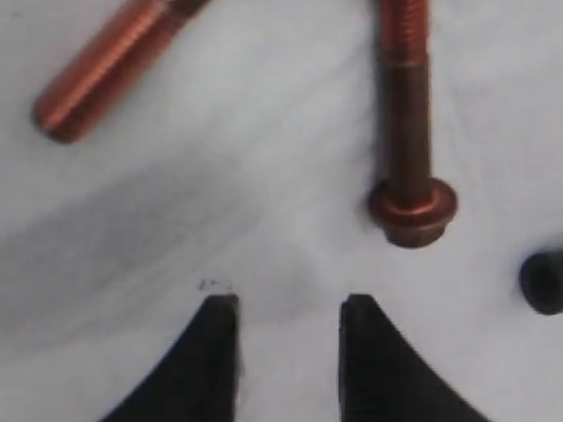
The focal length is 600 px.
In this image, the depth of the flanged bolt at (405, 70) is roughly 114 millimetres.
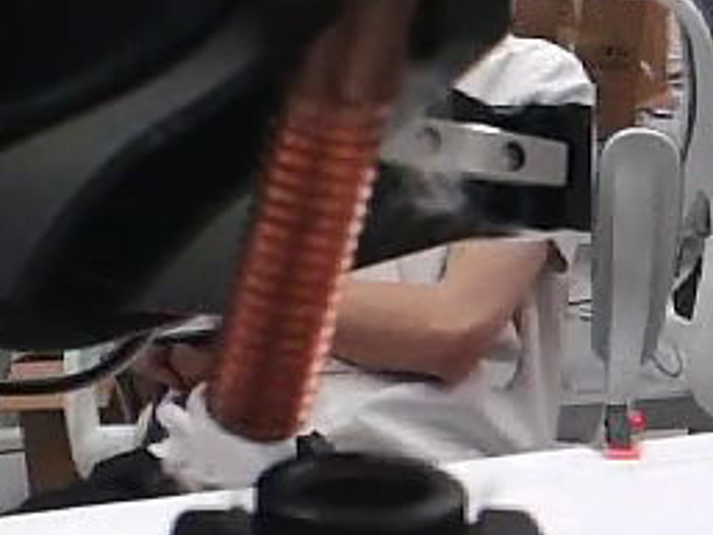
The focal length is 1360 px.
In this image, the depth of the spot at (159, 76) is roughly 111 millimetres.
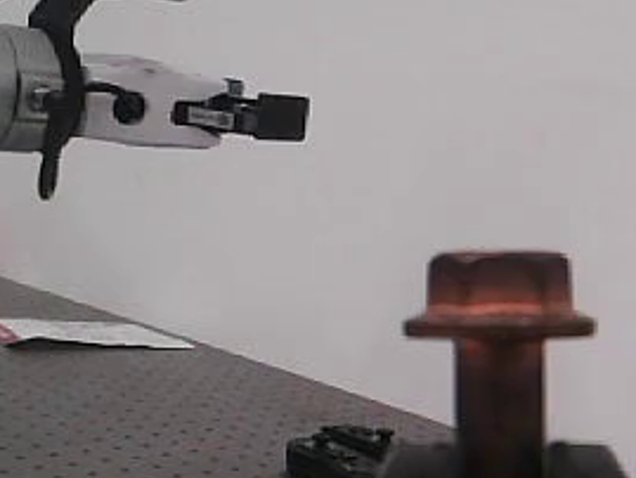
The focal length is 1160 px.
In this image, the depth of the bolt at (502, 382) is roughly 108 millimetres.
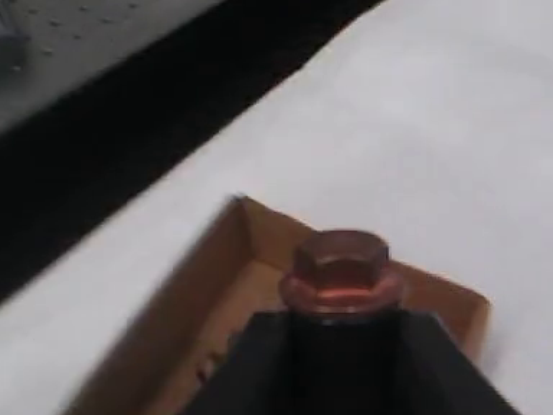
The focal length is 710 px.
In this image, the depth of the cardboard box at (169, 353) is roughly 379 millimetres.
